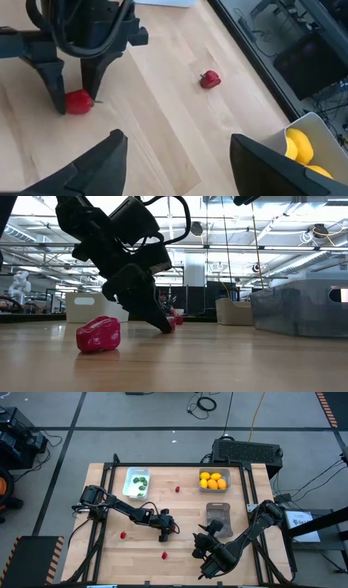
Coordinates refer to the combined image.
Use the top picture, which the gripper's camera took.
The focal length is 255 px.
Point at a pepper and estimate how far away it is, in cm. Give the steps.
Position in the image: (79, 102)
Edges: (66, 102), (93, 102)
Size in the image = 93 - 66 = 27 px
Physical size: about 3.1 cm
Depth = focal length * physical size / size in the image = 255 * 3.1 / 27 = 29.3 cm
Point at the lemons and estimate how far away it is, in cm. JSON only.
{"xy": [298, 146], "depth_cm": 42.3}
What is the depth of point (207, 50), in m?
0.516
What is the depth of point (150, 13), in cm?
48.5
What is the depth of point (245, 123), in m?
0.463
